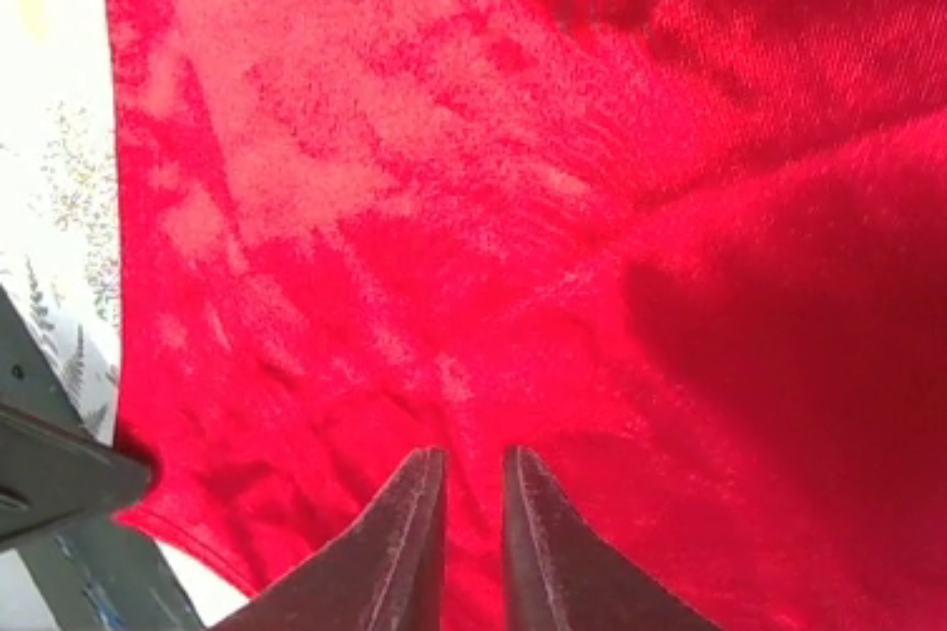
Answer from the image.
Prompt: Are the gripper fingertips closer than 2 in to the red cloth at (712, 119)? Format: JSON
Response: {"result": false}

